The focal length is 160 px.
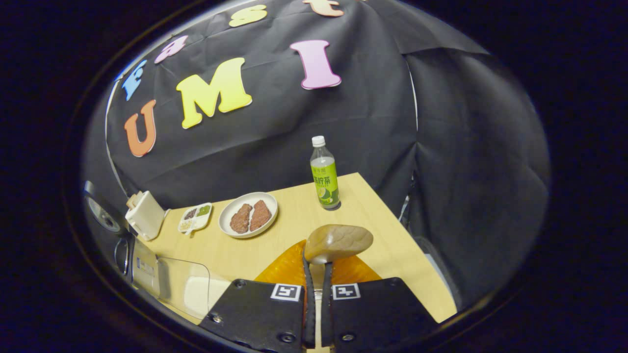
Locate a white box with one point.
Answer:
(144, 215)

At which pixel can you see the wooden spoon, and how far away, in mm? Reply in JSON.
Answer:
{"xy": [338, 242], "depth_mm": 81}

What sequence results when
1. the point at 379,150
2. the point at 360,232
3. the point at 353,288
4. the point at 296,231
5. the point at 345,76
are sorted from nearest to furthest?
the point at 353,288 < the point at 360,232 < the point at 296,231 < the point at 345,76 < the point at 379,150

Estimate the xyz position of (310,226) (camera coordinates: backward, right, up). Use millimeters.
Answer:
(-396, -11, -138)

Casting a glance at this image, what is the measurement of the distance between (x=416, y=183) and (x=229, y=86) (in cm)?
108.4

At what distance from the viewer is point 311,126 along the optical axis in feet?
2.056

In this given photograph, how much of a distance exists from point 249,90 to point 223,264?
706mm

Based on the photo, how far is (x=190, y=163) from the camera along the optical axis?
58.3 cm

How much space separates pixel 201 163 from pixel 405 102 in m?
1.014

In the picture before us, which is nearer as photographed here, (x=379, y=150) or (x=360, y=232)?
(x=360, y=232)

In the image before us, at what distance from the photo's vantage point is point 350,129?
64.1 centimetres

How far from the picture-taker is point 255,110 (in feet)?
1.844

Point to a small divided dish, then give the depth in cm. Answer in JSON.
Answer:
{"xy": [196, 217], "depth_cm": 46.9}

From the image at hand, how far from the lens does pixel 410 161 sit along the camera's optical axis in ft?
2.307

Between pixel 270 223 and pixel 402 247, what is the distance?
33.7cm

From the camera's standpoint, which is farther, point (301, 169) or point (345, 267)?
point (301, 169)

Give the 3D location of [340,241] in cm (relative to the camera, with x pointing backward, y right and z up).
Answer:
(-8.2, 1.5, -3.9)

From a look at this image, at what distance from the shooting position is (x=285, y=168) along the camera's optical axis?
2.318ft

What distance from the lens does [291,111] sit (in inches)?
23.04

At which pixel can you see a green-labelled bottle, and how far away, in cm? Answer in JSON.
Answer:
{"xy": [325, 174], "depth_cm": 36.9}

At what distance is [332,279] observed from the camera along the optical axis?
0.257 feet
